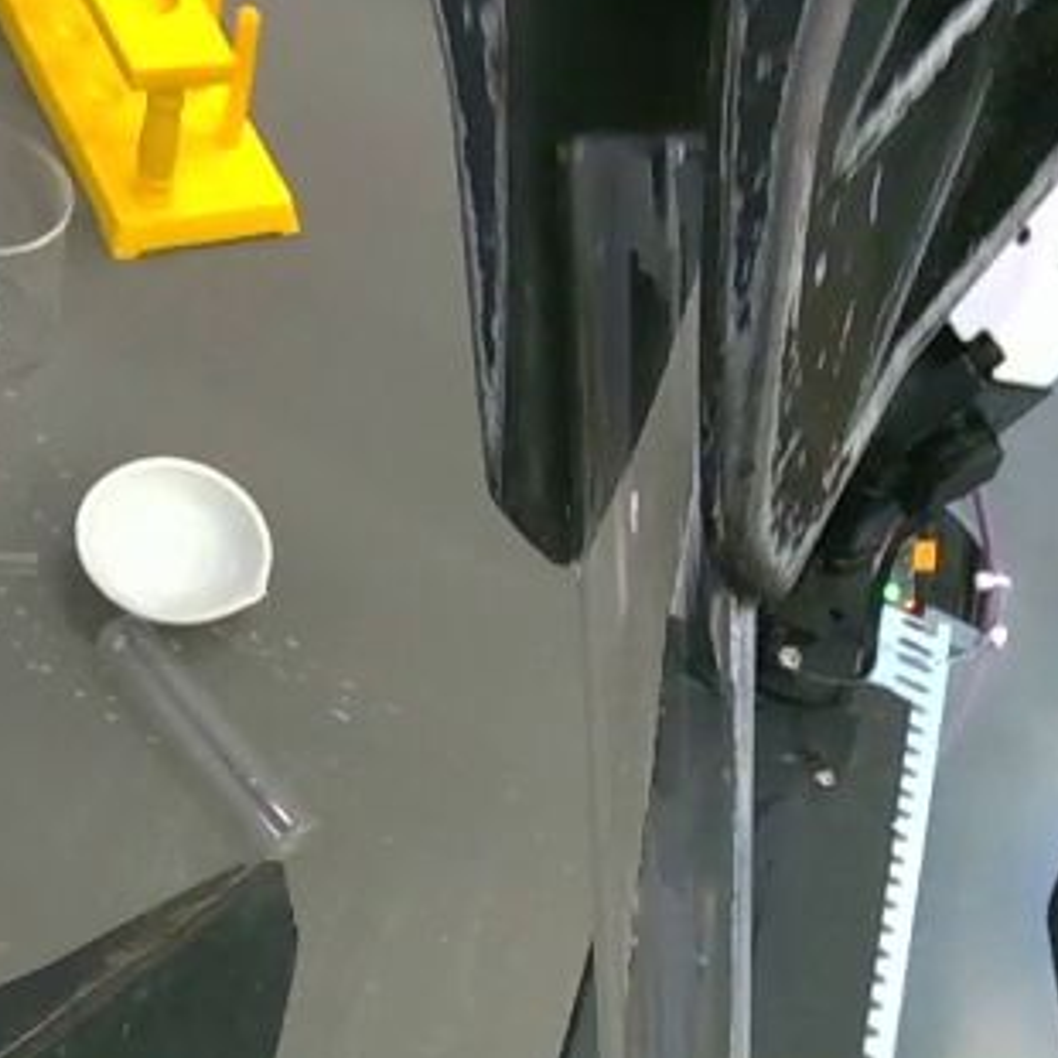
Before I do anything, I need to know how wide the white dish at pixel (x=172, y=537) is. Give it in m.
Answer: 0.065 metres
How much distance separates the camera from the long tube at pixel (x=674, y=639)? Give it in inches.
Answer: 5.1 inches
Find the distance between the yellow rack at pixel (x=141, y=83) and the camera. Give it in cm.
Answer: 46.0 centimetres
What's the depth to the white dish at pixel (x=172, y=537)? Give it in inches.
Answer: 18.6 inches
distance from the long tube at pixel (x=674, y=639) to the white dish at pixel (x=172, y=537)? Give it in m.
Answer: 0.389 metres
